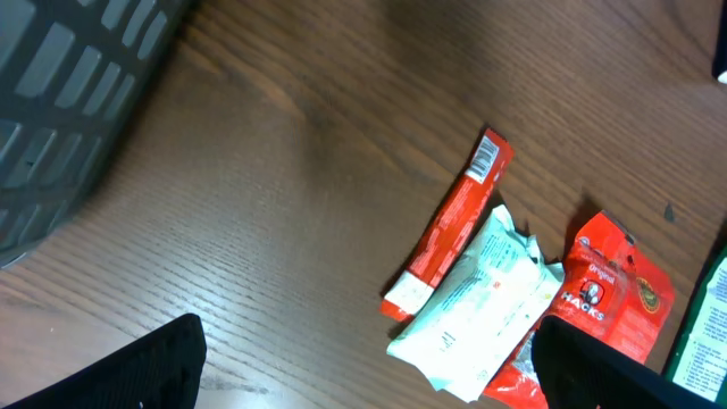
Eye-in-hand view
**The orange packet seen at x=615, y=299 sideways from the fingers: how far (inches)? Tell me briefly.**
Best guess: 7.3 inches to the right.

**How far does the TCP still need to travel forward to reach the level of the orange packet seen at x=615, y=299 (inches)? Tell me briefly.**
Approx. 5.6 inches.

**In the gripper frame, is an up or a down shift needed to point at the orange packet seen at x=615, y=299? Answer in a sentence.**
Move down.

